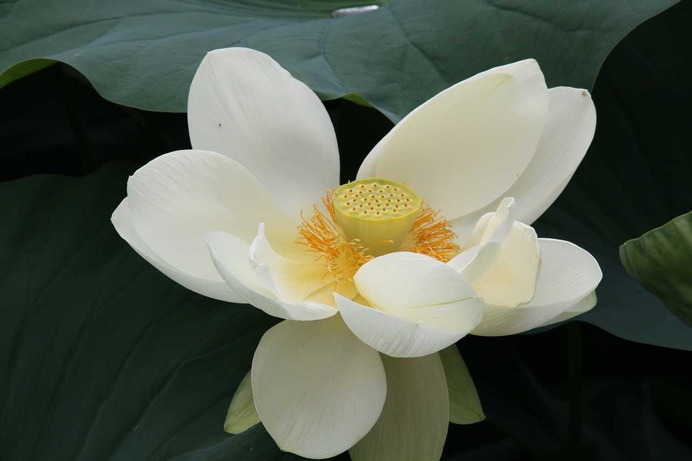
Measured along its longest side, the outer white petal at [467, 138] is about 86 millimetres.
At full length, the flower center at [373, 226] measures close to 63 millimetres.
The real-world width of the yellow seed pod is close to 34 millimetres.
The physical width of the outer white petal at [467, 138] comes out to 48 millimetres.
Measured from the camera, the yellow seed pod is 380 millimetres away.
